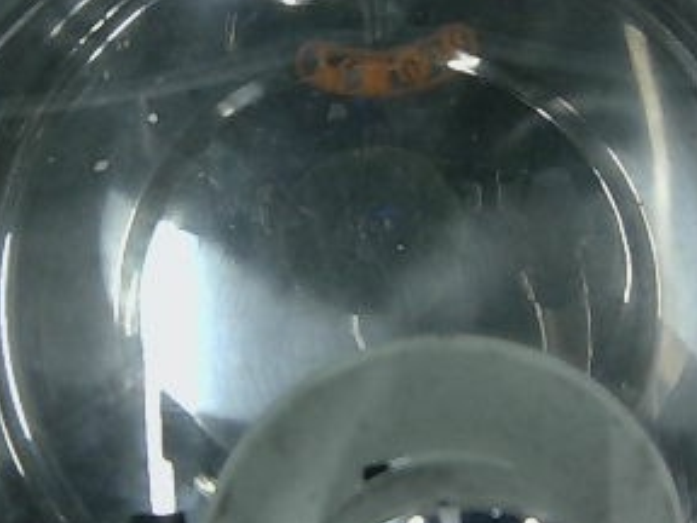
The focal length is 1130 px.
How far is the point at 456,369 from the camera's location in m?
0.160

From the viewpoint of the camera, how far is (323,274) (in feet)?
0.699

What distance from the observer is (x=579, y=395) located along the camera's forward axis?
16.0cm

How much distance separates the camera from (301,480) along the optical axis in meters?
0.161

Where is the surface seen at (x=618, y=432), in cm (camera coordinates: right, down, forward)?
(3.8, 2.4, 16.1)

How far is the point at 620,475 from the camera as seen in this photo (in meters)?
0.161

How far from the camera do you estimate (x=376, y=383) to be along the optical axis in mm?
161

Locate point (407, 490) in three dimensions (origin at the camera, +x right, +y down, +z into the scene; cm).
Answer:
(0.8, 2.9, 14.9)

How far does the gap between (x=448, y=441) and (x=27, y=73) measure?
0.094 metres

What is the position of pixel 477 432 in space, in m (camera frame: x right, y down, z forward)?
(0.018, 0.023, 0.157)

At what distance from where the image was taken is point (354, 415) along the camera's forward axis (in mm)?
161

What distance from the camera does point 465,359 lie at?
0.527 ft

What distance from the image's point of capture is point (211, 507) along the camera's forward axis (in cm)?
16.8
